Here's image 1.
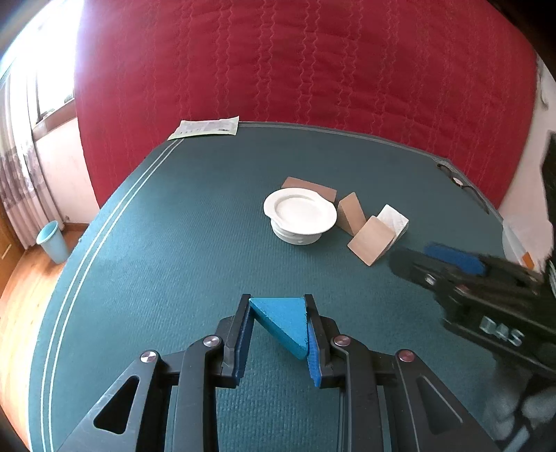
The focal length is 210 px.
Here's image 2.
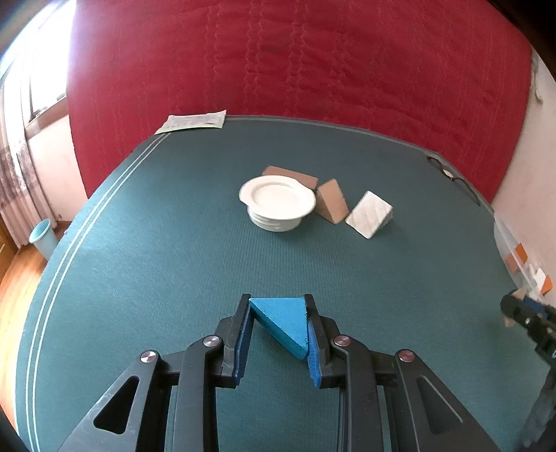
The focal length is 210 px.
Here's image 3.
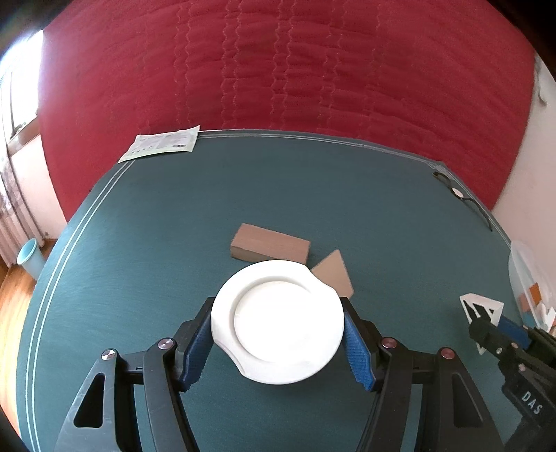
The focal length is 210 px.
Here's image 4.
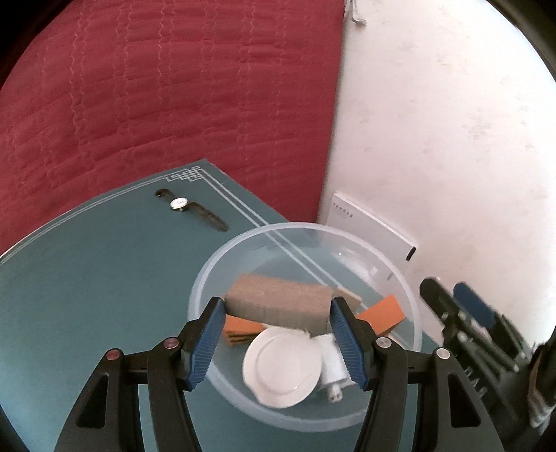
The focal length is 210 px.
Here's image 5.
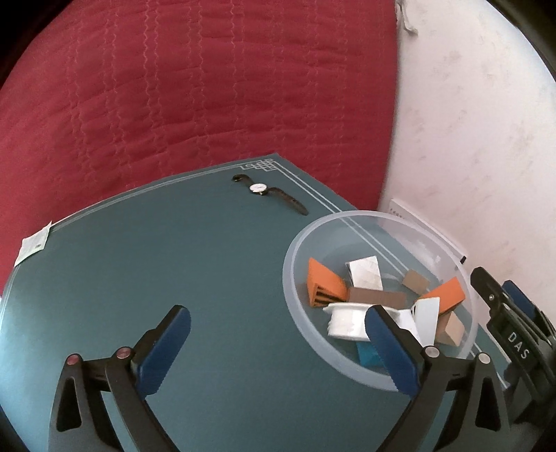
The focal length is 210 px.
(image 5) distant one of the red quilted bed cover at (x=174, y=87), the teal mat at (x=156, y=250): the red quilted bed cover
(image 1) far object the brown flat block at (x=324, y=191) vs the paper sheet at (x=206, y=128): the paper sheet
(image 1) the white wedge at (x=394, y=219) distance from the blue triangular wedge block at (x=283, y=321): 16.2cm
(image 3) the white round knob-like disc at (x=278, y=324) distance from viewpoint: 10.2cm
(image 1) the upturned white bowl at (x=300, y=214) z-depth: 19.0cm
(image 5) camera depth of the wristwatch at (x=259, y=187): 36.9cm
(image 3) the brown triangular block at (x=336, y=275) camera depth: 14.8cm
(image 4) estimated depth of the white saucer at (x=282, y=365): 14.2cm
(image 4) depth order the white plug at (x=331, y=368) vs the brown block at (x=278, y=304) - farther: the white plug
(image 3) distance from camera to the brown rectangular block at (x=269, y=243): 16.7cm
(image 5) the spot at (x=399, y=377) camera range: 6.5cm
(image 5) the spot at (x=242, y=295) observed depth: 21.3cm
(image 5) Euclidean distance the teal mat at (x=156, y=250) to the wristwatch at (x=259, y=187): 20.3cm
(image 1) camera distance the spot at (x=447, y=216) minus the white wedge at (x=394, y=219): 6.4cm
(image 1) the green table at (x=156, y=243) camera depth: 17.9cm
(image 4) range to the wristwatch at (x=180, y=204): 32.1cm
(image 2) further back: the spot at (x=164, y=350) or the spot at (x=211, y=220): the spot at (x=211, y=220)
